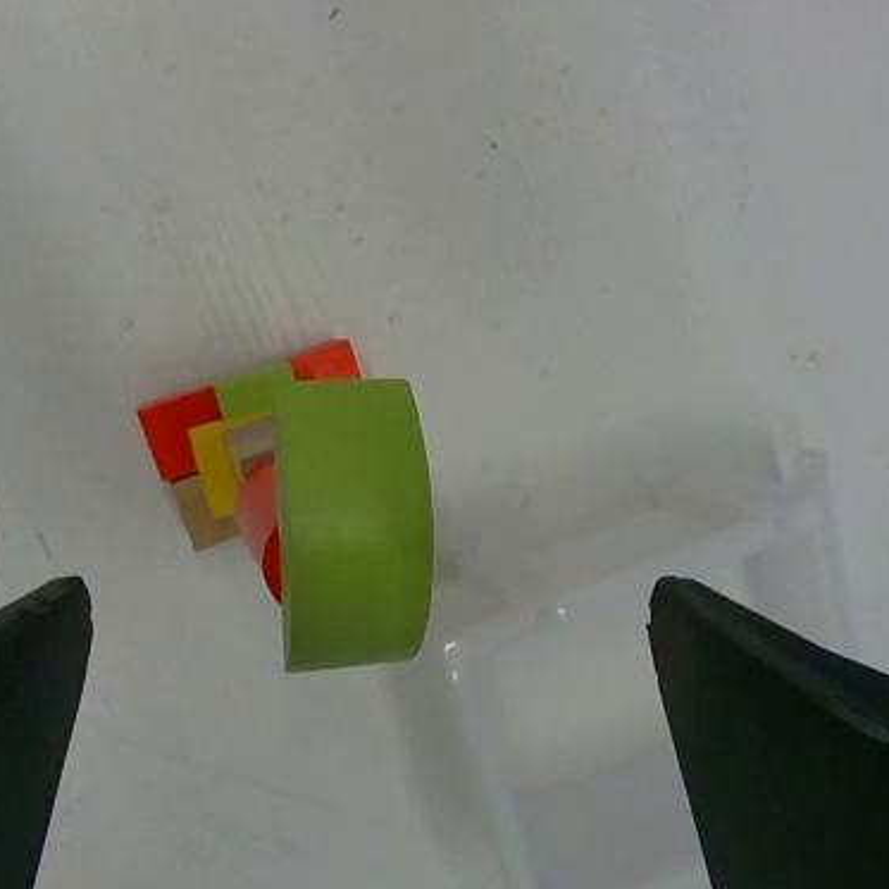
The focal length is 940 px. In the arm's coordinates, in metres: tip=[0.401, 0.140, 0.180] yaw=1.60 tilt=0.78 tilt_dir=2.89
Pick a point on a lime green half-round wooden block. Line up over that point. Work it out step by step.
Lime green half-round wooden block: at (353, 523)
Going straight down, the gripper lands at: (363, 564)
Gap right in the image ≈ -0.002 m
Gap up in the image ≈ 0.007 m
Image right, in the arm's axes = (cos(yaw), sin(yaw)) = (cos(1.60), sin(1.60)) = (-0.029, 1.000)
Image up, in the arm's axes = (-sin(yaw), cos(yaw)) = (-1.000, -0.029)
Move = gap right × image right + gap up × image up = -0.002 × (-0.029, 1.000) + 0.007 × (-1.000, -0.029) = (-0.007, -0.002) m
Target = tip + move = (0.401, 0.140) + (-0.007, -0.002) = (0.394, 0.138) m
Distance to move = √((-0.007)² + (-0.002)²) = 0.007 m
Lined up to begin with (within 0.02 m)? 0.007 < 0.02, so yes
